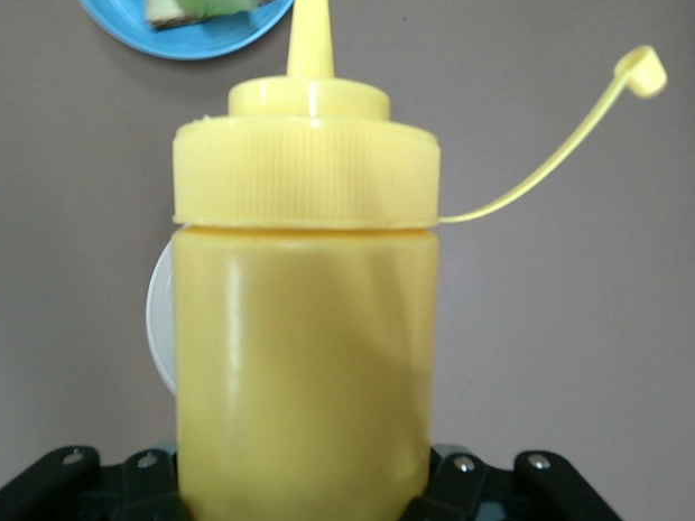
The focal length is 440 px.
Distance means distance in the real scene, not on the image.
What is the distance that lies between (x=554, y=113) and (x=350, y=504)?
0.374 metres

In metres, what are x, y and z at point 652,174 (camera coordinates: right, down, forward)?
(0.263, -0.074, 0.369)

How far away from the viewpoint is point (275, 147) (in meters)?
0.076

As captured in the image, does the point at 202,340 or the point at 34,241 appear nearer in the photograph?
the point at 202,340

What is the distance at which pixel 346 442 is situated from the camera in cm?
8.3

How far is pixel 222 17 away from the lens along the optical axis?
354 millimetres

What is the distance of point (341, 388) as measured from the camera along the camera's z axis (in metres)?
0.081

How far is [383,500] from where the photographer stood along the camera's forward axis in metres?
0.089

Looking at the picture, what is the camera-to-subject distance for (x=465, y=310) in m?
0.373

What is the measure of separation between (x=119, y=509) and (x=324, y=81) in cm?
10.5

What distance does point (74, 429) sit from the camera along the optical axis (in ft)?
1.234

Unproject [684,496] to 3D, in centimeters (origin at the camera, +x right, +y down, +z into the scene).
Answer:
(29.9, 21.0, 38.2)

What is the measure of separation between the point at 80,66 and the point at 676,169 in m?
0.515

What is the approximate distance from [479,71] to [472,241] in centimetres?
14.4

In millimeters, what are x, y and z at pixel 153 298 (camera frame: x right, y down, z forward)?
(-158, 31, 352)

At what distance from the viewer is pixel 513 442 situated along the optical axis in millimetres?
379

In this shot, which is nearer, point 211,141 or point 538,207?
point 211,141

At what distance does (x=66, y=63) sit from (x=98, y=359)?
25.2 cm

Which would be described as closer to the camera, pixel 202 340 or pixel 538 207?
pixel 202 340

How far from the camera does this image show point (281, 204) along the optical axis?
0.076m

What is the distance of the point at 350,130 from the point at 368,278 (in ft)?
0.088
